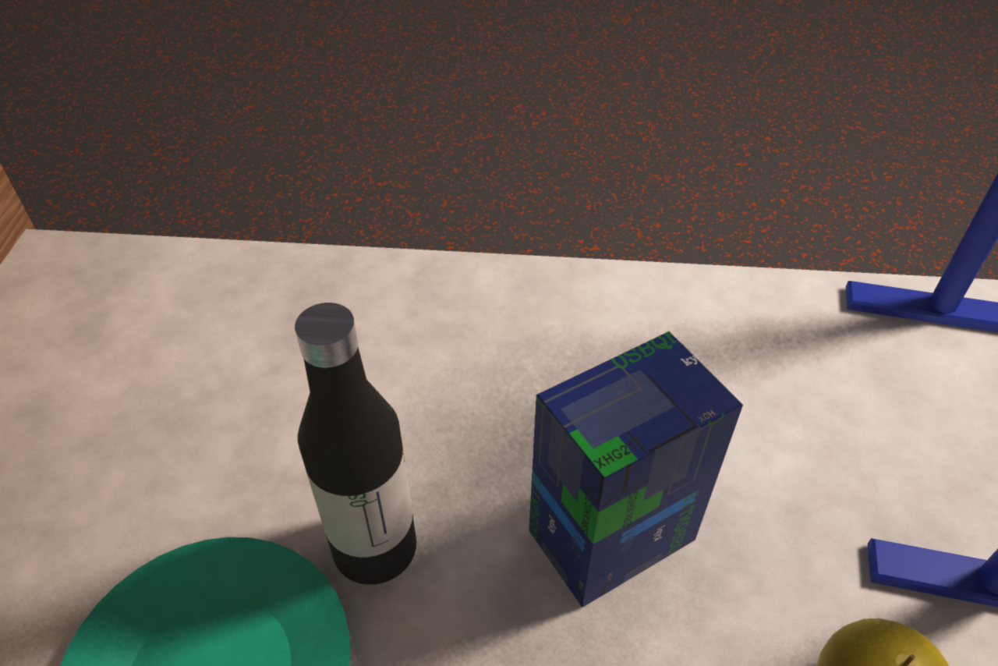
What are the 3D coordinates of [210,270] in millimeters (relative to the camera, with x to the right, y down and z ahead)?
(-274, -59, 785)

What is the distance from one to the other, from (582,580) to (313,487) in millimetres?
183

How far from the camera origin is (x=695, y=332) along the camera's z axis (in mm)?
731

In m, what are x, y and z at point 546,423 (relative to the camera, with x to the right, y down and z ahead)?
(0.028, 0.053, 0.485)

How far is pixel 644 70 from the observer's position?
220.5 centimetres

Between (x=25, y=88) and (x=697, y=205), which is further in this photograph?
(x=25, y=88)

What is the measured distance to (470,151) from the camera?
6.420 feet

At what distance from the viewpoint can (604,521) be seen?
0.481 m

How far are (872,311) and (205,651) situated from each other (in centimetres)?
60.7

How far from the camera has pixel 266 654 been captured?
53.5 cm

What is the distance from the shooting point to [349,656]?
52.2 cm

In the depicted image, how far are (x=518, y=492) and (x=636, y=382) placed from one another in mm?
174

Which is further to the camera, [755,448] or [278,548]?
[755,448]

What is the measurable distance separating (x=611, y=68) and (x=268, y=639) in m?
1.954

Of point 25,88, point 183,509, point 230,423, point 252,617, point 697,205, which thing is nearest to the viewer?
point 252,617

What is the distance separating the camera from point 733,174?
1.898 meters

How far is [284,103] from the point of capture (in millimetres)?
2097
